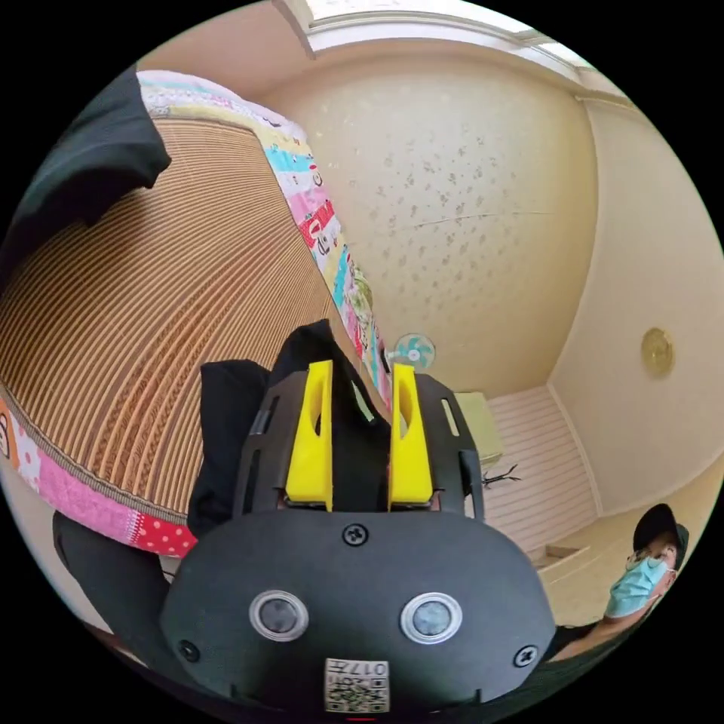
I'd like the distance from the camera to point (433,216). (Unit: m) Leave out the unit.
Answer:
1.369
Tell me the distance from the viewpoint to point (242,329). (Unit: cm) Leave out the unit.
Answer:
40.0
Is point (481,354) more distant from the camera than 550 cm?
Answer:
Nope.
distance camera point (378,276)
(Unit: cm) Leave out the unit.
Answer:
176.3
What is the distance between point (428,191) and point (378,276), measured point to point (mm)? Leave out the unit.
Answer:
833
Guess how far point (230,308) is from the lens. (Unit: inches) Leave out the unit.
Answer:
14.6
